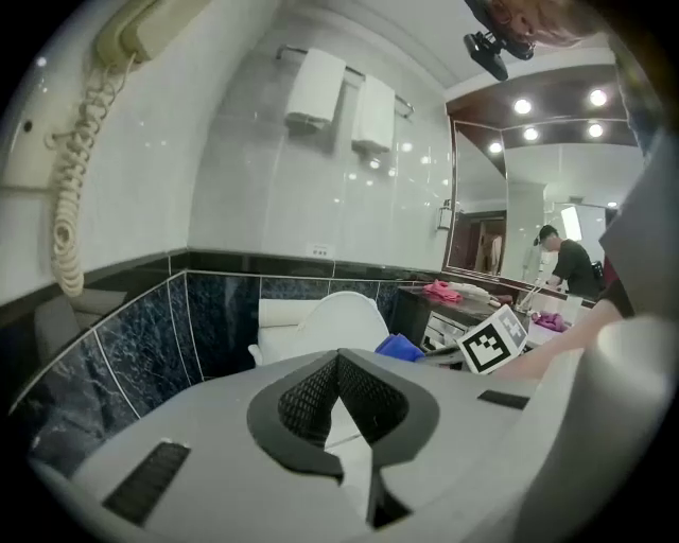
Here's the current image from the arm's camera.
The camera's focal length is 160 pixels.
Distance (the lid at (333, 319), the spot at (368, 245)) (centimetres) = 34
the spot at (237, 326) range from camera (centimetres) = 45
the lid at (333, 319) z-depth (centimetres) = 37
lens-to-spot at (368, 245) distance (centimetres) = 60
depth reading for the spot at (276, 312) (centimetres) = 44
